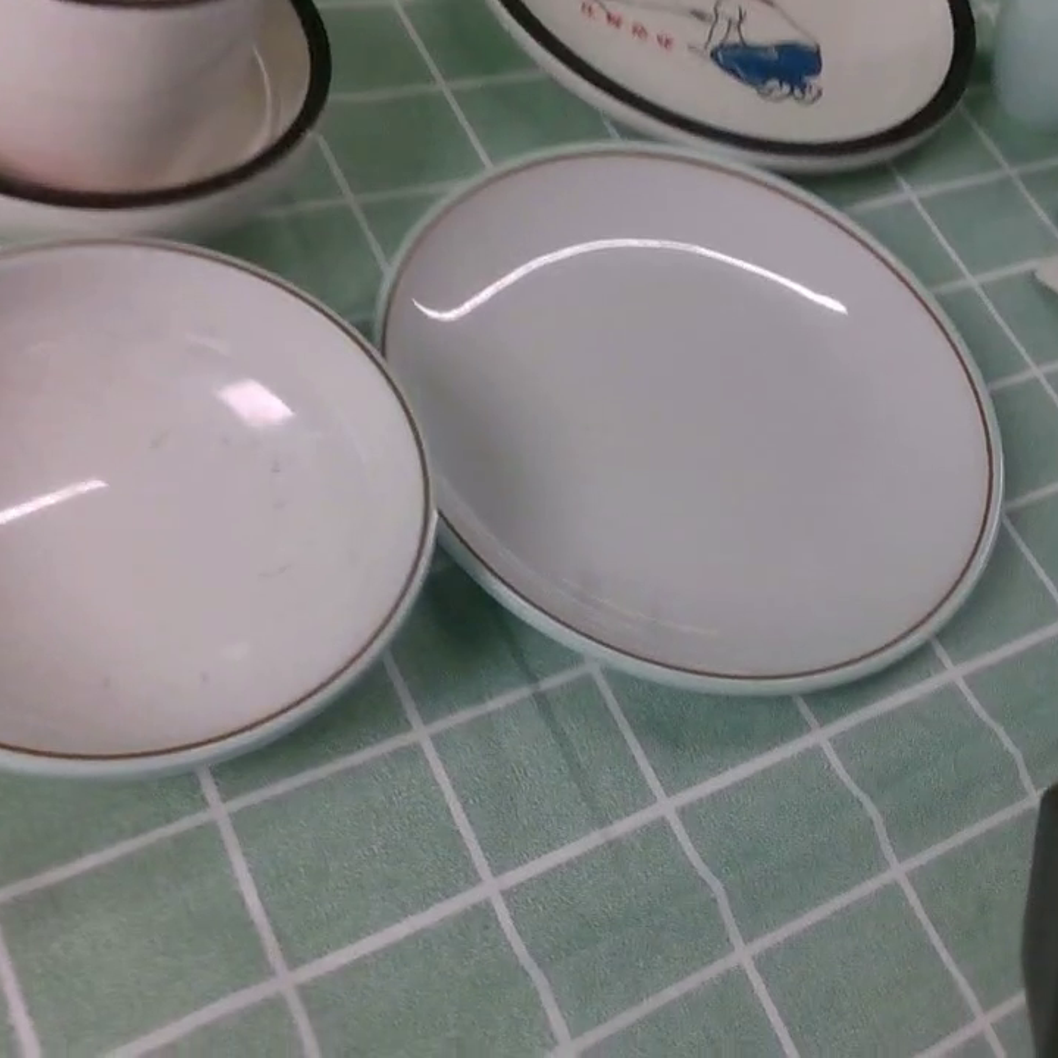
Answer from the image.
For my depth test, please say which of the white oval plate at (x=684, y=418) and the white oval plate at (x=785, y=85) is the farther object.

The white oval plate at (x=785, y=85) lies farther out.

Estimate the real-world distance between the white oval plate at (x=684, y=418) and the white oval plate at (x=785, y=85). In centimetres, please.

Approximately 15.8 cm.

